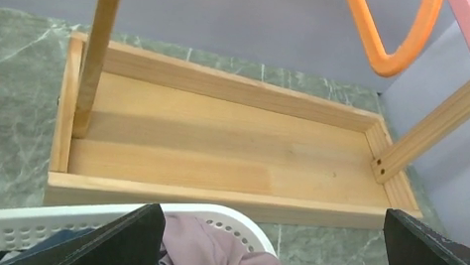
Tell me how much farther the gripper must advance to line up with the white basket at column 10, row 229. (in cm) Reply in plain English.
The white basket at column 10, row 229 lies ahead of the gripper tips, along the gripper axis, by 8.1 cm.

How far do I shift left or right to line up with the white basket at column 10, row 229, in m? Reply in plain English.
Laterally, the white basket at column 10, row 229 lies away from the gripper tips by 0.227 m left.

